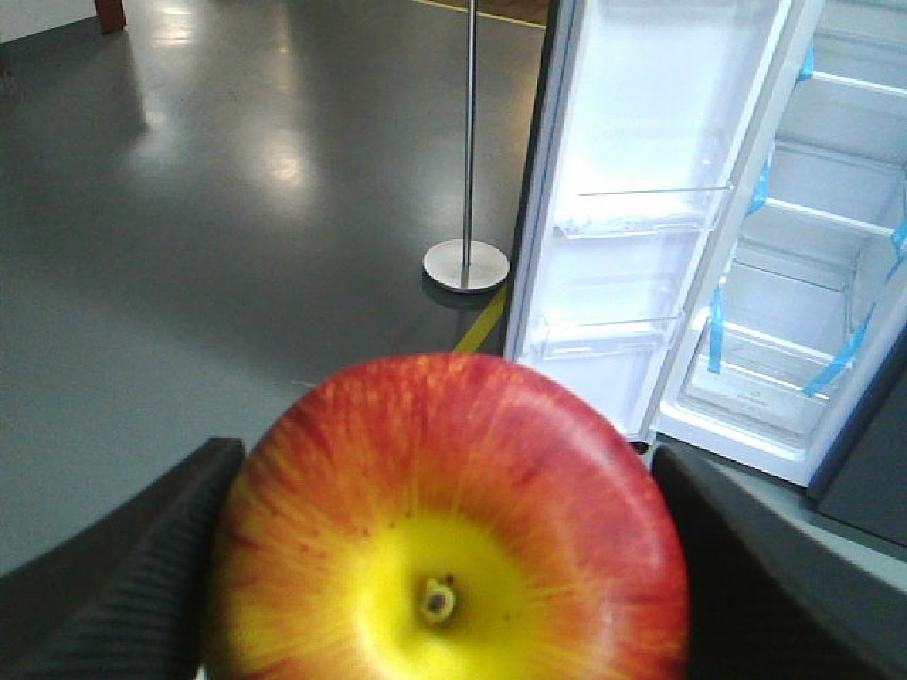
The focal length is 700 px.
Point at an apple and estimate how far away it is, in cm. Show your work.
Pixel: (448, 524)
Edge pixels: (223, 516), (669, 516)
Size in the image = 669 − 223 = 446 px
Physical size ≈ 6.0 cm
Distance = focal length × physical size ÷ size in the image = 700 × 6.0 ÷ 446 = 9.4 cm
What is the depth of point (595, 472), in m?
0.093
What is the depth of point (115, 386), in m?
1.752
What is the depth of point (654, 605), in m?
0.087
